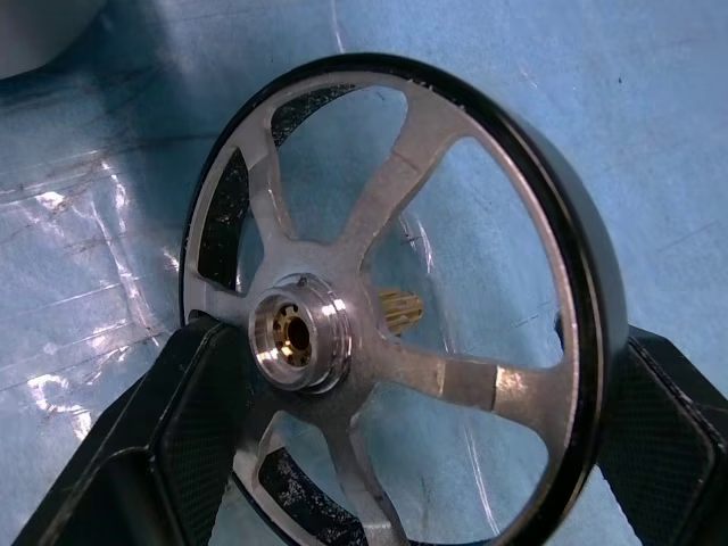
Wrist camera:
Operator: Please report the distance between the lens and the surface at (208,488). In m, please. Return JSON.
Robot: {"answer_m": 0.071}
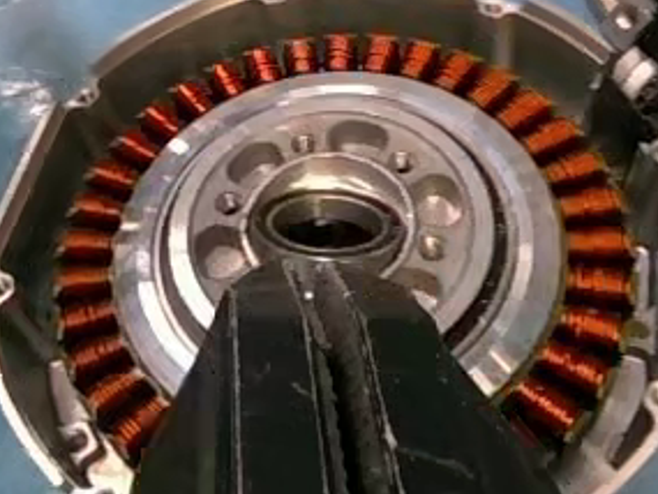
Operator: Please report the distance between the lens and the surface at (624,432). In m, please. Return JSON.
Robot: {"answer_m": 0.106}
